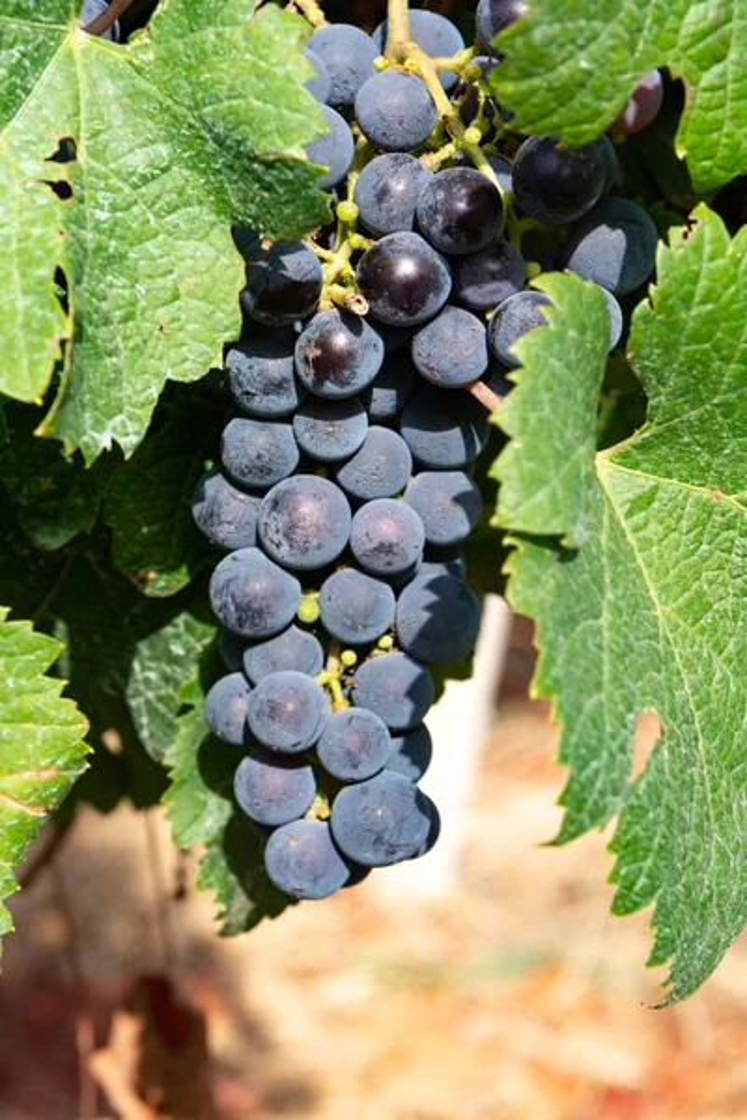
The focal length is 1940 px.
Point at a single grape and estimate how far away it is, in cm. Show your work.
Position in the image: (305, 521)
Edges: (294, 568), (314, 475)
Apparent size = √((314 − 294)² + (568 − 475)²) = 95 px
Physical size ≈ 1.5 cm
Distance from the camera = focal length × physical size ÷ apparent size = 1940 × 1.5 ÷ 95 = 30.6 cm
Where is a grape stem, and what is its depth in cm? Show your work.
Position in the image: (335, 676)
Edges: (333, 643), (338, 710)
Apparent size = √((338 − 333)² + (710 − 643)²) = 67 px
Physical size ≈ 1.1 cm
Distance from the camera = focal length × physical size ÷ apparent size = 1940 × 1.1 ÷ 67 = 31.9 cm
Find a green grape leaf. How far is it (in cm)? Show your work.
Position in the image: (217, 822)
Edges: (183, 689), (251, 928)
Apparent size = √((251 − 183)² + (928 − 689)²) = 248 px
Physical size ≈ 4.6 cm
Distance from the camera = focal length × physical size ÷ apparent size = 1940 × 4.6 ÷ 248 = 36.0 cm
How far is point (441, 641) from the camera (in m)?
0.32
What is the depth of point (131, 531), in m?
0.34
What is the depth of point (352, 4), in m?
0.35
